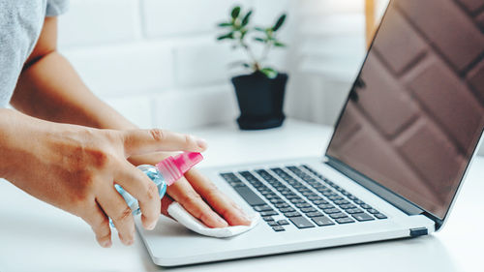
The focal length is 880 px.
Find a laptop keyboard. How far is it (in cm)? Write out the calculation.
Pixel: (298, 198)
Opposite edges: (221, 175), (385, 218)
Apparent size = √((385 - 221)² + (218 - 175)²) = 170 px
Physical size ≈ 17.4 cm
Distance from the camera = focal length · physical size / apparent size = 880 · 17.4 / 170 = 90.1 cm
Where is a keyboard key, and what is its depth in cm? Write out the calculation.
Pixel: (249, 196)
Opposite edges: (234, 187), (263, 204)
Apparent size = √((263 - 234)² + (204 - 187)²) = 34 px
Physical size ≈ 3.6 cm
Distance from the camera = focal length · physical size / apparent size = 880 · 3.6 / 34 = 93.2 cm
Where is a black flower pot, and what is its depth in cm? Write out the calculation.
Pixel: (259, 100)
Opposite edges: (259, 129), (260, 73)
Apparent size = √((260 - 259)² + (129 - 73)²) = 56 px
Physical size ≈ 8.9 cm
Distance from the camera = focal length · physical size / apparent size = 880 · 8.9 / 56 = 139.9 cm
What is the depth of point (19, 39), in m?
0.94
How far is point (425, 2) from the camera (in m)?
0.96
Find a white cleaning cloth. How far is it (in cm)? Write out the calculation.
Pixel: (205, 229)
Opposite edges: (168, 213), (253, 227)
Apparent size = √((253 - 168)² + (227 - 213)²) = 86 px
Physical size ≈ 8.1 cm
Distance from the camera = focal length · physical size / apparent size = 880 · 8.1 / 86 = 82.9 cm
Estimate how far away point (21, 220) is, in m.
0.94
